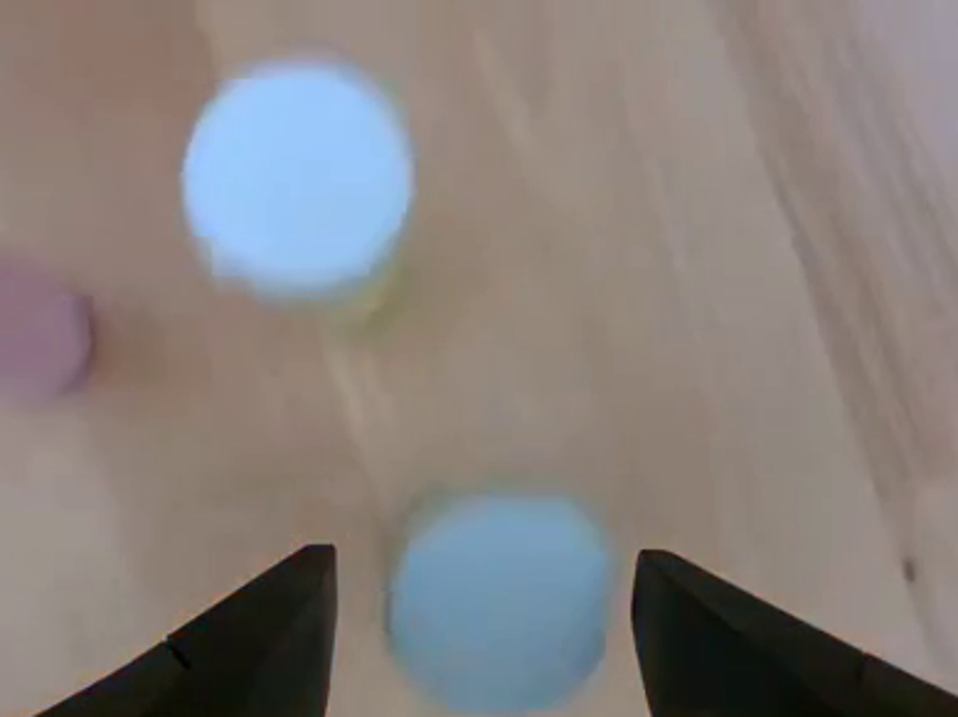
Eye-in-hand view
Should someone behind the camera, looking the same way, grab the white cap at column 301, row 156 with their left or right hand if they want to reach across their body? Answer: right
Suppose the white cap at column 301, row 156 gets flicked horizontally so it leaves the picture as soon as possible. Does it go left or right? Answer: left
